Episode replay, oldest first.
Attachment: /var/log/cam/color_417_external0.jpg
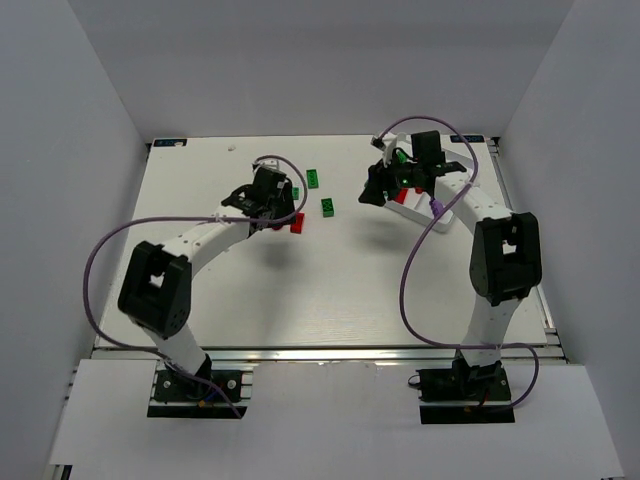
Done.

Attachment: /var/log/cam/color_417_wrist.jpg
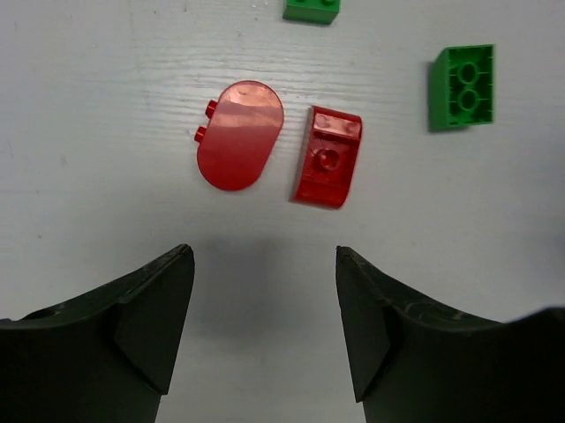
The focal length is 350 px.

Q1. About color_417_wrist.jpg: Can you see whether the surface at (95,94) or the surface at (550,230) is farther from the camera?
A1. the surface at (550,230)

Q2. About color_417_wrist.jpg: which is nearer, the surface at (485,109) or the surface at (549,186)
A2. The surface at (485,109) is in front.

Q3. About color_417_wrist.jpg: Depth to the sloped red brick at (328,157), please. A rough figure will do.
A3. It's 21 centimeters away.

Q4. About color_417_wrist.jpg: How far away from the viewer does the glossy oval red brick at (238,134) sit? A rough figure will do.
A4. About 19 centimeters from the camera.

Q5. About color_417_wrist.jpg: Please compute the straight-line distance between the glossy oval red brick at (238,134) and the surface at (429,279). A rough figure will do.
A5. Approximately 17 centimeters.

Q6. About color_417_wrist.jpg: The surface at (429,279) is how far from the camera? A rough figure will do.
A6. 26 centimeters, roughly.

